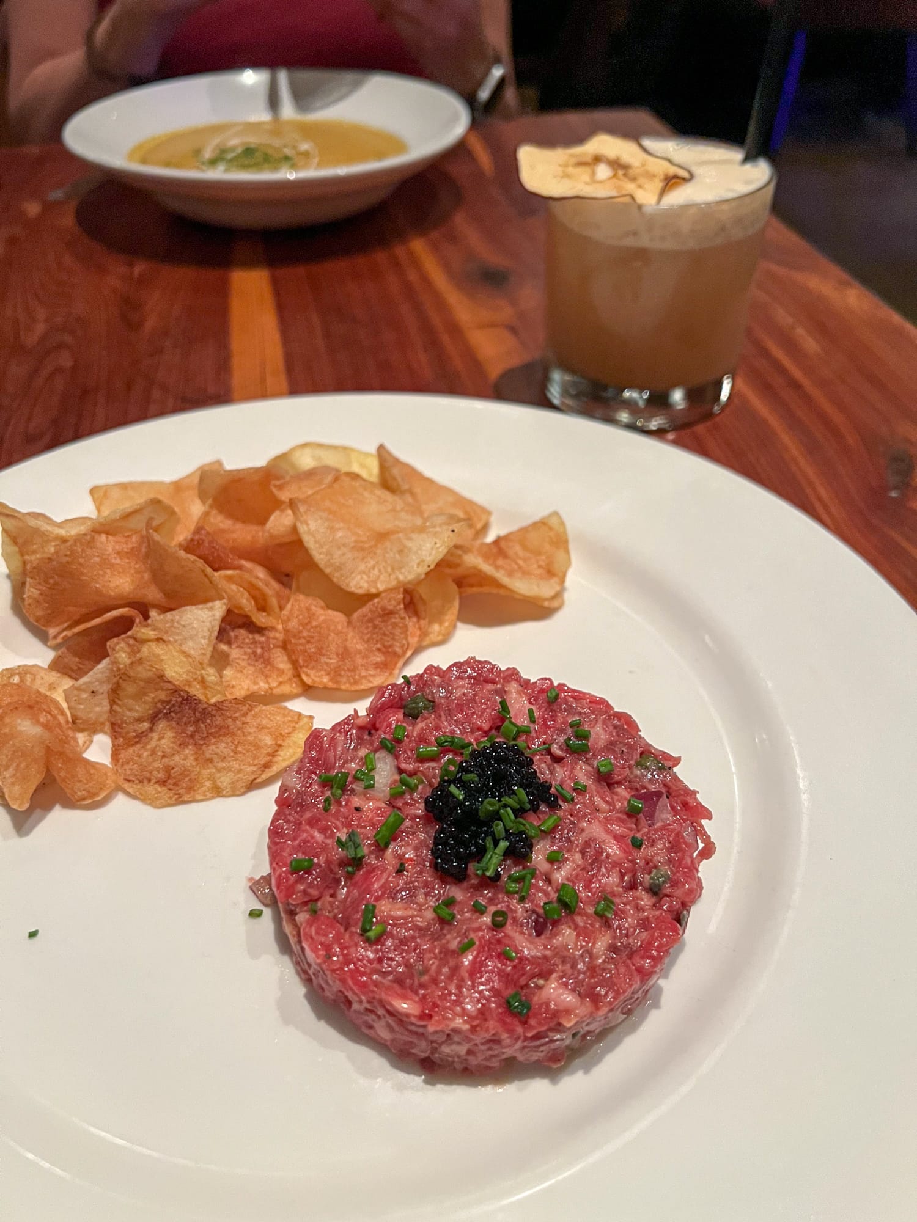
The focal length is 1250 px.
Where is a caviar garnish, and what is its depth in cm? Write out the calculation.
Pixel: (484, 806)
Endpoints: (445, 874), (524, 753)
Apparent size = sqrt((524 - 445)**2 + (874 - 753)**2) = 145 px
Actual size ~ 3.5 cm
Distance from the camera = focal length * actual size / apparent size = 1250 * 3.5 / 145 = 30.2 cm
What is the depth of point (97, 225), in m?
0.639
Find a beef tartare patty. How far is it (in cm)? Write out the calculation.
Pixel: (484, 866)
Endpoints: (271, 870), (711, 852)
Apparent size = sqrt((711 - 271)**2 + (870 - 852)**2) = 440 px
Actual size ~ 10.9 cm
Distance from the camera = focal length * actual size / apparent size = 1250 * 10.9 / 440 = 31.0 cm
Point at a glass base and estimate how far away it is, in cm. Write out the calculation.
Pixel: (638, 402)
Endpoints: (545, 392), (721, 407)
Apparent size = sqrt((721 - 545)**2 + (407 - 392)**2) = 177 px
Actual size ~ 6.7 cm
Distance from the camera = focal length * actual size / apparent size = 1250 * 6.7 / 177 = 47.3 cm
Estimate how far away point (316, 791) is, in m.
0.331
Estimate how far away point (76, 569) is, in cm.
36.6
